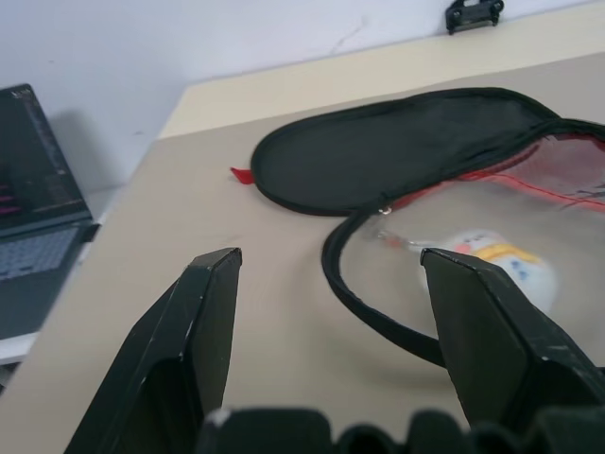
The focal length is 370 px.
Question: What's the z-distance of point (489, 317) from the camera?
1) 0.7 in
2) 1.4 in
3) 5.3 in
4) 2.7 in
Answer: 4

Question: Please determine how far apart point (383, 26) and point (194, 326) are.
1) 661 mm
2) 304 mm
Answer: 1

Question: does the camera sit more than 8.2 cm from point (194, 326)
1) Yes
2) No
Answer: 2

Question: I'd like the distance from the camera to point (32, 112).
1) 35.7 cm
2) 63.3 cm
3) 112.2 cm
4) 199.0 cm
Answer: 2

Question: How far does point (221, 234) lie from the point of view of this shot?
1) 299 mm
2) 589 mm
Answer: 1

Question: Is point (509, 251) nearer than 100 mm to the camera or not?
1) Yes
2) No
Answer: 2

